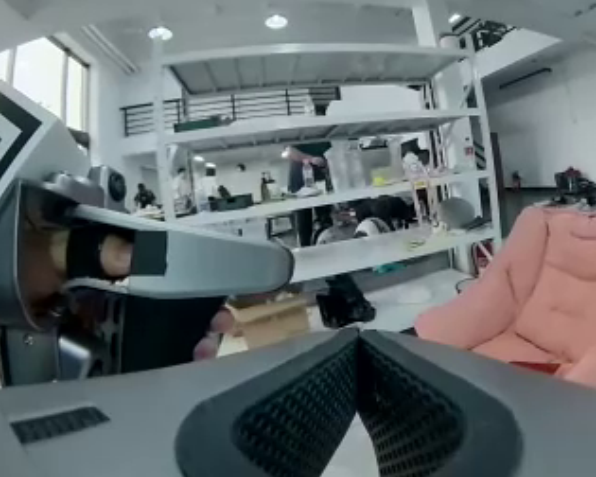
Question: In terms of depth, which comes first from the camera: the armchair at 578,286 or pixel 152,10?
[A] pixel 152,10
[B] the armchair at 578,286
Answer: B

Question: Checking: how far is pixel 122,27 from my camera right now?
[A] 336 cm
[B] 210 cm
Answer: A

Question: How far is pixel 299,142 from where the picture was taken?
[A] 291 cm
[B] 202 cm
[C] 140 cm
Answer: B

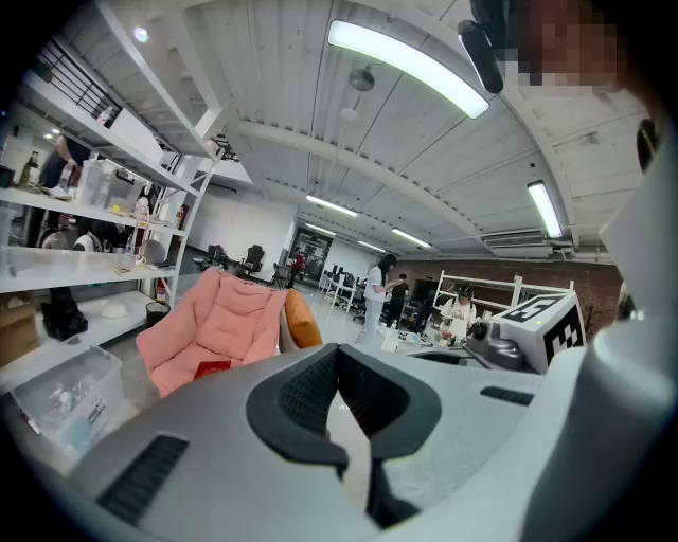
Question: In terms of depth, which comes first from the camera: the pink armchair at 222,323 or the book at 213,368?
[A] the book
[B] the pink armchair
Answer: A

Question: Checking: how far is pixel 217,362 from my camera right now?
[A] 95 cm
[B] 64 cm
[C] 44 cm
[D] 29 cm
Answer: B

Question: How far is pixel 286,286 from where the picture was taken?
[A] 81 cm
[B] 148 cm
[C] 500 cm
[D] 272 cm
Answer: C

